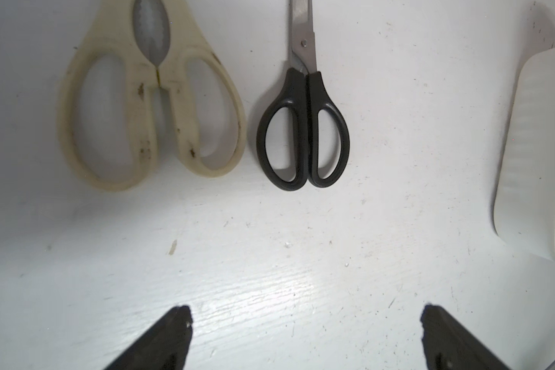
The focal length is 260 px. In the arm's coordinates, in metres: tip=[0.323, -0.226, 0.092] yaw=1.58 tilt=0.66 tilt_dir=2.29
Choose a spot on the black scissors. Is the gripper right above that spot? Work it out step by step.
Black scissors: at (302, 96)
Going straight down, the gripper lands at: (244, 250)
Offset right in the image ≈ 0.036 m
Offset up in the image ≈ 0.092 m
Image right, in the arm's axes = (cos(yaw), sin(yaw)) = (cos(1.58), sin(1.58)) = (-0.009, 1.000)
Image up, in the arm's axes = (-sin(yaw), cos(yaw)) = (-1.000, -0.009)
Move = offset right × image right + offset up × image up = 0.036 × (-0.009, 1.000) + 0.092 × (-1.000, -0.009) = (-0.092, 0.035) m
Target = tip + move = (0.323, -0.226) + (-0.092, 0.035) = (0.231, -0.191) m
Distance to move = √((-0.092)² + 0.035²) = 0.098 m
Lined up (within 0.02 m)? 0.098 ≥ 0.02, so no
